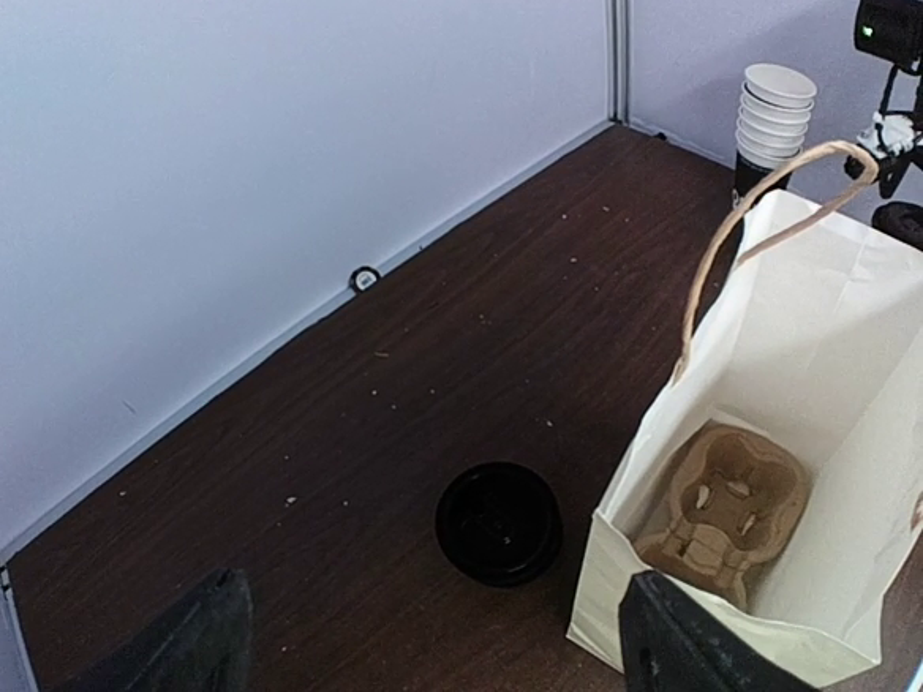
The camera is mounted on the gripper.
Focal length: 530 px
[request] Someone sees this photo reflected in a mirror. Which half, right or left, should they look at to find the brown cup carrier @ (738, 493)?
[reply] left
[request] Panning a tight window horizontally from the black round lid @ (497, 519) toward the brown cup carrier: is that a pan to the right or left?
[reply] right
